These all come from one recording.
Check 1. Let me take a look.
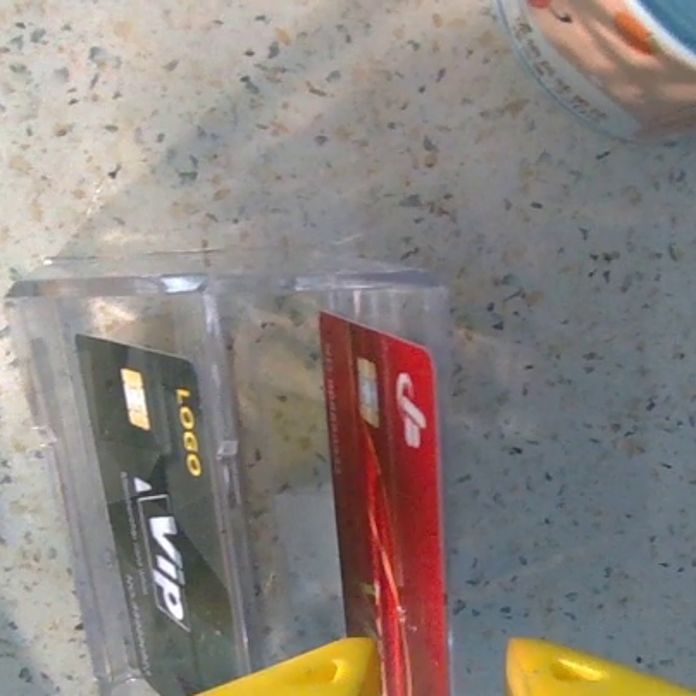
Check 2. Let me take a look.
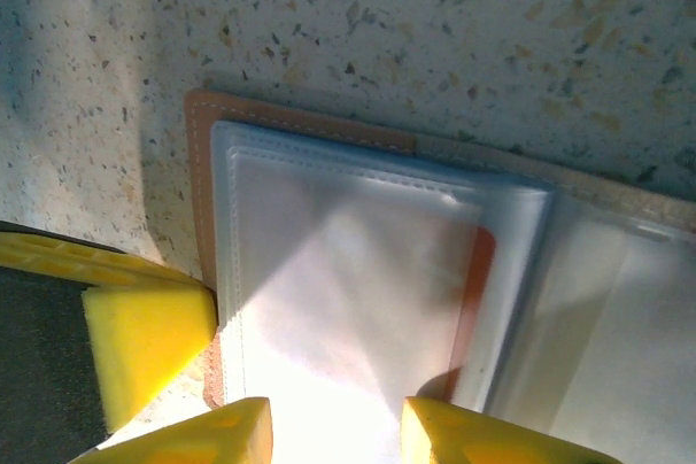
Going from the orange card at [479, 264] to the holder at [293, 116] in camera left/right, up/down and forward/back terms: 1.4 inches to the left, 1.2 inches up and 0.6 inches forward.
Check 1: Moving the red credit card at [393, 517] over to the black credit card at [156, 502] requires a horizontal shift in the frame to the left.
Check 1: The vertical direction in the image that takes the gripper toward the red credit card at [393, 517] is up.
